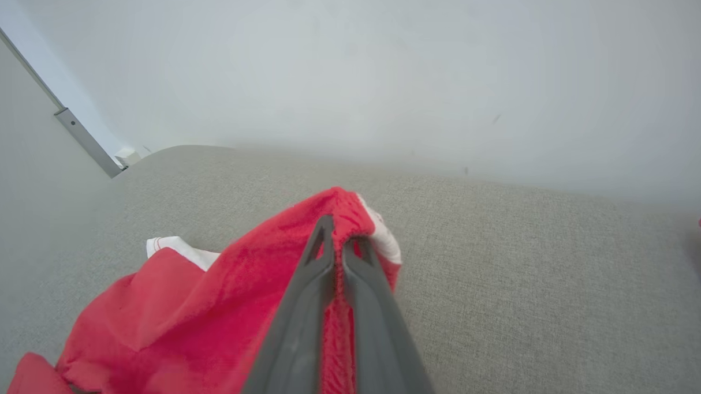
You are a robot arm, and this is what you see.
[request] State how much farther from the camera pixel (370, 141) is than pixel (600, 322).
(A) 0.304 meters (B) 0.085 meters (C) 0.161 meters (D) 0.574 meters
[reply] (A)
[request] the depth at pixel (575, 33)?
(A) 0.277 meters (B) 0.062 meters (C) 0.585 meters (D) 0.131 meters
[reply] (A)
[request] Judging from the image, how far is pixel (232, 58) from pixel (543, 387)?
(A) 0.323 meters (B) 0.576 meters
[reply] (B)
[request] Depth of pixel (406, 120) from the viewer?
(A) 1.276 meters (B) 0.885 meters (C) 0.425 meters (D) 0.613 meters
[reply] (C)
[request] From the camera's point of view, which is nearer: pixel (620, 335) or pixel (232, 58)?
(A) pixel (620, 335) (B) pixel (232, 58)
[reply] (A)
